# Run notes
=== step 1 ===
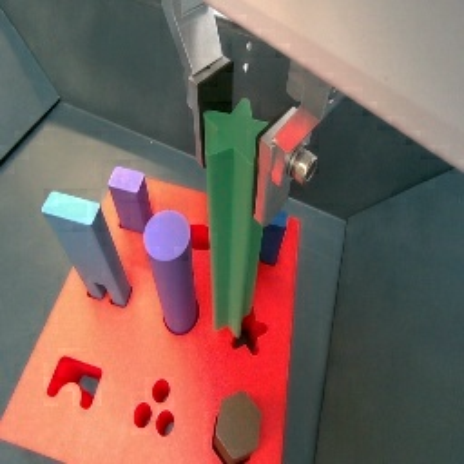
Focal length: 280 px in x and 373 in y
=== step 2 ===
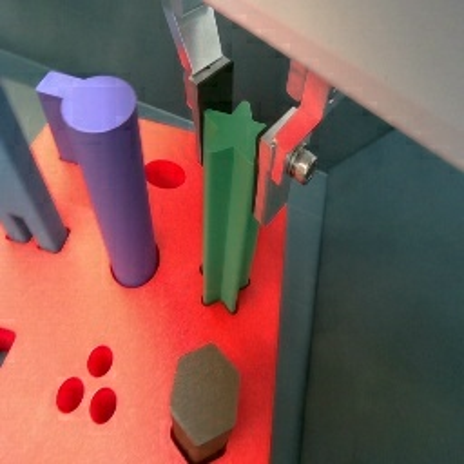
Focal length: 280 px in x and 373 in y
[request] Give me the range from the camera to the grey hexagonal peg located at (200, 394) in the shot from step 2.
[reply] about 13 cm
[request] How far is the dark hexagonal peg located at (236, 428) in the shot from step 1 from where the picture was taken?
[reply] about 19 cm
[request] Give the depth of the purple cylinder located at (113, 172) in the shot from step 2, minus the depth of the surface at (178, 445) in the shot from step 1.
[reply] -9 cm
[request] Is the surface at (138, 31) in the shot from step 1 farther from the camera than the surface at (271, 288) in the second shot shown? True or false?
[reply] true
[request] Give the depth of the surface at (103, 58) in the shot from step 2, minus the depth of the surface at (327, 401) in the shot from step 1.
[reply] 7 cm
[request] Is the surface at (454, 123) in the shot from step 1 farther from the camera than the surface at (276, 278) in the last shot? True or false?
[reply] false
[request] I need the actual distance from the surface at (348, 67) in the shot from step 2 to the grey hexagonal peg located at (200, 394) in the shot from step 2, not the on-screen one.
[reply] about 11 cm
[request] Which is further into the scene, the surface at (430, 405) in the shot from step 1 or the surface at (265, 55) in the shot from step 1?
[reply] the surface at (265, 55) in the shot from step 1
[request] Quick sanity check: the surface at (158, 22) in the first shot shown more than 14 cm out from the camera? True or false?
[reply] true
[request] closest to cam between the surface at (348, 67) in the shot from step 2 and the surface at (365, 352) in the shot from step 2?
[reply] the surface at (348, 67) in the shot from step 2
